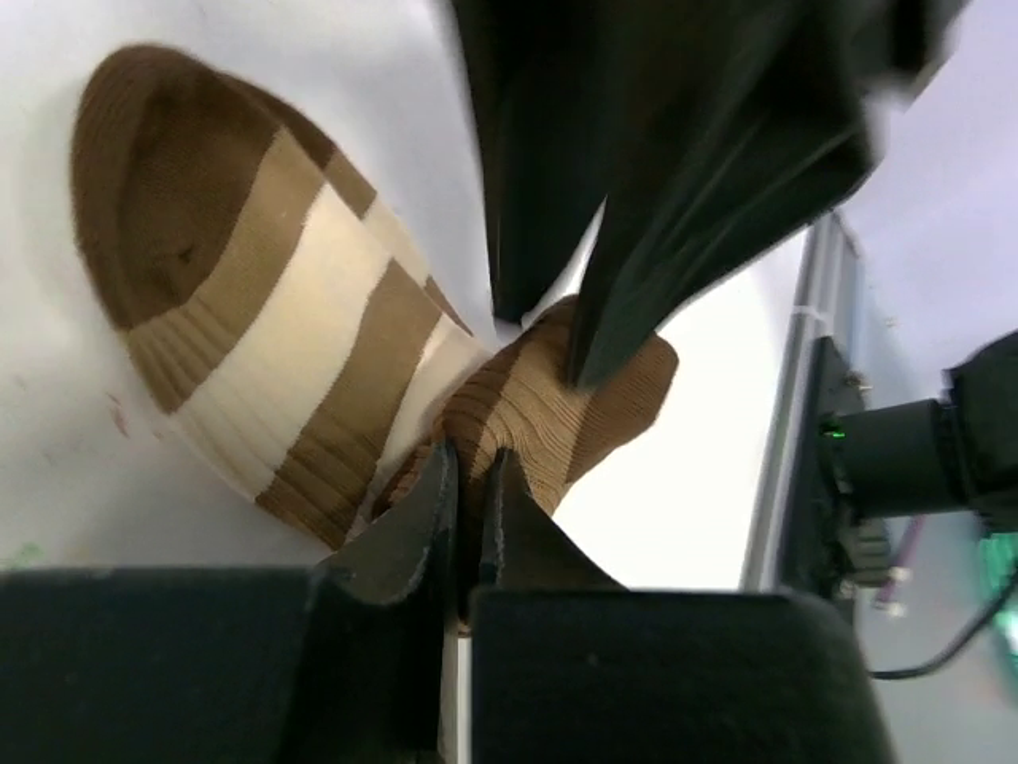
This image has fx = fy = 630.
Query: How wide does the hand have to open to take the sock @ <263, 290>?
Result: 10.7 centimeters
